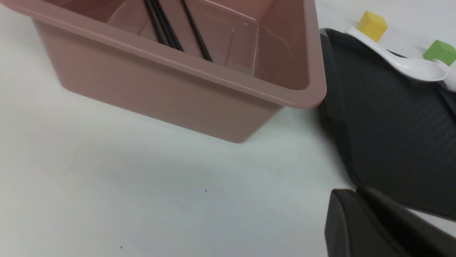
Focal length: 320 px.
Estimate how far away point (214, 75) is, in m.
0.197
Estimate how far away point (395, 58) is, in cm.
48.3
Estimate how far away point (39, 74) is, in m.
0.263
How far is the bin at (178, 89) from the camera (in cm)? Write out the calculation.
Real size ≈ 19.8 cm
Opposite edges: (55, 71), (324, 71)
Size in the image = 324 - 55 = 269 px
Depth = focal length * real size / size in the image = 320 * 19.8 / 269 = 23.6 cm
